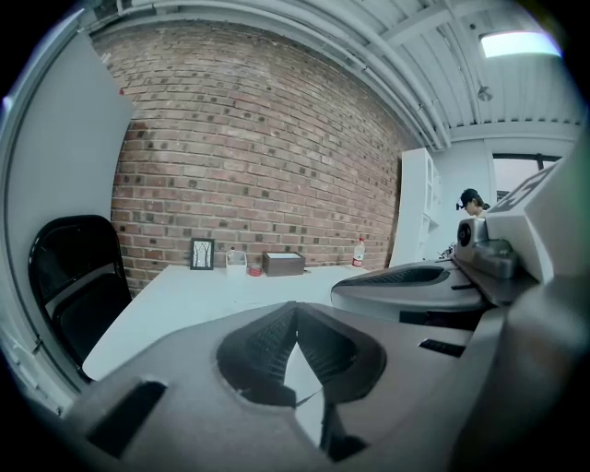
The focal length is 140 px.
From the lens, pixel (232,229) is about 661 millimetres away.
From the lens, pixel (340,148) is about 860 millimetres away.
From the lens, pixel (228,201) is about 631 millimetres away.
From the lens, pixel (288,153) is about 716 millimetres away.
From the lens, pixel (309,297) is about 513 millimetres away.
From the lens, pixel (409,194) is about 1088 millimetres away.
